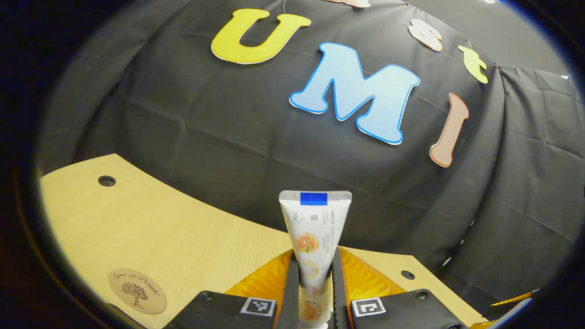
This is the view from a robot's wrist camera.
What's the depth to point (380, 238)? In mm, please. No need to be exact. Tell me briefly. 691 millimetres, roughly.
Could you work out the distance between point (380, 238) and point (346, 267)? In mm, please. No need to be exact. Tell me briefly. Straight line: 740 millimetres.
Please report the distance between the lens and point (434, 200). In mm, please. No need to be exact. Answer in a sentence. That's 667 millimetres.
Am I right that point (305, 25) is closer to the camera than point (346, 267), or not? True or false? False
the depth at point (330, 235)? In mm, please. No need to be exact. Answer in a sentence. Its depth is about 104 millimetres.
